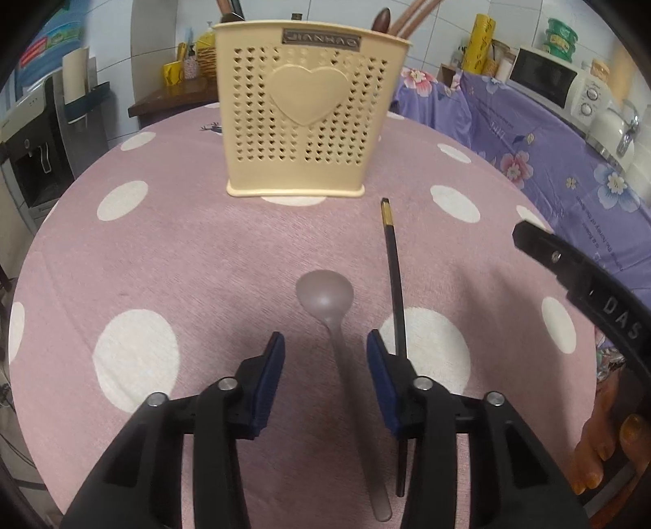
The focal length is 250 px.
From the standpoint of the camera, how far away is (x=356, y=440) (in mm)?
109

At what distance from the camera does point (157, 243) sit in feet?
0.550

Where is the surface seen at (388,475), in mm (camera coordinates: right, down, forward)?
(33, 107, 97)

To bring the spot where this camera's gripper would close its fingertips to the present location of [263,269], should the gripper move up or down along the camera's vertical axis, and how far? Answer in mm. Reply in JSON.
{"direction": "up", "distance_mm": 37}

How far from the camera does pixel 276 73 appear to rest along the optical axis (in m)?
0.128

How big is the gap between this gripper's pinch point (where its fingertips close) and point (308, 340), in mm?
15

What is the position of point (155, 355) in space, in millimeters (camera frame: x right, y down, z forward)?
(-102, 49, 118)

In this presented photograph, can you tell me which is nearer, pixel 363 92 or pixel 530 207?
pixel 363 92

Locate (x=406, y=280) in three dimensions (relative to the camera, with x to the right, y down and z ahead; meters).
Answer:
(0.060, 0.005, 0.179)

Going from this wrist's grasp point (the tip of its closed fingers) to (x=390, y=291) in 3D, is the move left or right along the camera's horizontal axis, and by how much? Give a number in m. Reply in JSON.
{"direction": "right", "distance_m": 0.045}

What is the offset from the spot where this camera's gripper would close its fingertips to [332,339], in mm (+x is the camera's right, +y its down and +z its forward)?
(4, 4, 13)

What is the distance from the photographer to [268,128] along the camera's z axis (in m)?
0.166

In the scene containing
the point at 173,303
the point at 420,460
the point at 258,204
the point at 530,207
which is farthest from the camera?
the point at 530,207

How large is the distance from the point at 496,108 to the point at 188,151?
1009 millimetres

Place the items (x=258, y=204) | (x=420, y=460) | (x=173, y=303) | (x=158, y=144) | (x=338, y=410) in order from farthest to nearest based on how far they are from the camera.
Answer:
(x=158, y=144) → (x=258, y=204) → (x=173, y=303) → (x=338, y=410) → (x=420, y=460)

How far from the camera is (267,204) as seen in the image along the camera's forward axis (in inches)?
8.22

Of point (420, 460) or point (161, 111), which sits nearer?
point (420, 460)

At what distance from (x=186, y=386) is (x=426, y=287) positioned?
174 mm

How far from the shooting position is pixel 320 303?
15.7 centimetres

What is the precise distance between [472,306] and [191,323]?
0.202 meters

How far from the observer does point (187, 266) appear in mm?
159

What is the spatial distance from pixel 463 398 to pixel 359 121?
0.193m

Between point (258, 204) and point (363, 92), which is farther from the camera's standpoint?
point (258, 204)

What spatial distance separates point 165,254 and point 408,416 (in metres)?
0.187

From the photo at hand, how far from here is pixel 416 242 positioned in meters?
0.207

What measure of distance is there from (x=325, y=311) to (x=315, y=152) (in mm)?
129

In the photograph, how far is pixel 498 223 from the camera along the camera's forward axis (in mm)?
258
